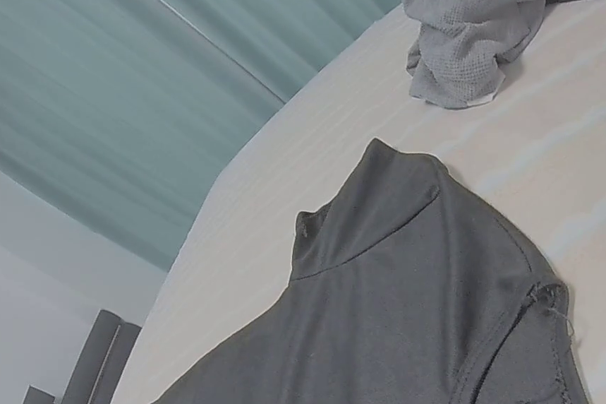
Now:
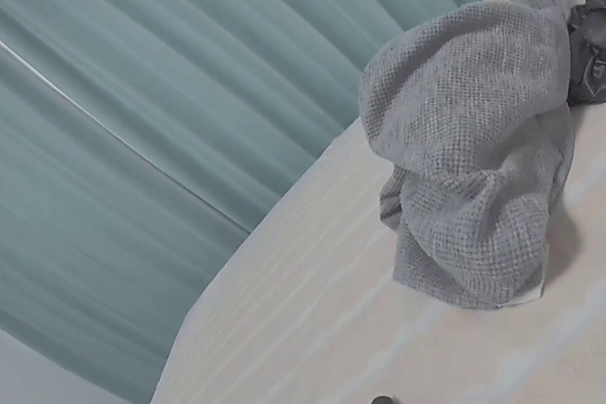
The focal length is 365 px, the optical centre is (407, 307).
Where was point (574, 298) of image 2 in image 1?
[509, 97]
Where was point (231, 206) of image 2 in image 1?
[268, 75]
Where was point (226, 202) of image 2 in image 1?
[264, 71]
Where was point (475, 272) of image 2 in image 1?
[453, 77]
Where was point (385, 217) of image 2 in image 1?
[409, 68]
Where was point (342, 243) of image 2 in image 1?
[375, 90]
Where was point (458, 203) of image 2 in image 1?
[449, 39]
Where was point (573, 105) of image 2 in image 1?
[549, 2]
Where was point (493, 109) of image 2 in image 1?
out of view
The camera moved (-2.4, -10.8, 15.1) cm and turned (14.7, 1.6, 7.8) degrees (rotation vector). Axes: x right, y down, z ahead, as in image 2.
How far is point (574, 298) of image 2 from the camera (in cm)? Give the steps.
Match in image 1: (509, 97)
Lens distortion: too large to triangulate
Depth ≈ 17.0 cm
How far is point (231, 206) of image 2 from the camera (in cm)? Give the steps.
Match in image 1: (268, 75)
Lens distortion: too large to triangulate
Depth ≈ 131.1 cm
